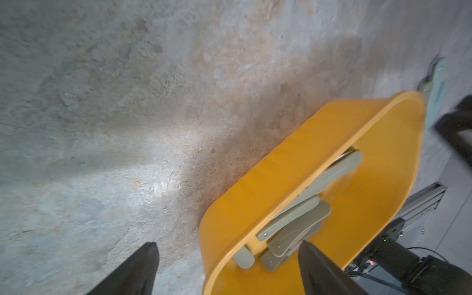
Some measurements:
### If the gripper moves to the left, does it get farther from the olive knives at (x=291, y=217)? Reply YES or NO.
YES.

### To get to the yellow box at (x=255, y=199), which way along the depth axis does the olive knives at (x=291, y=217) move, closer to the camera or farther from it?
Closer.

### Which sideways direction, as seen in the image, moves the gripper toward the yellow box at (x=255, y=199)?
Right.

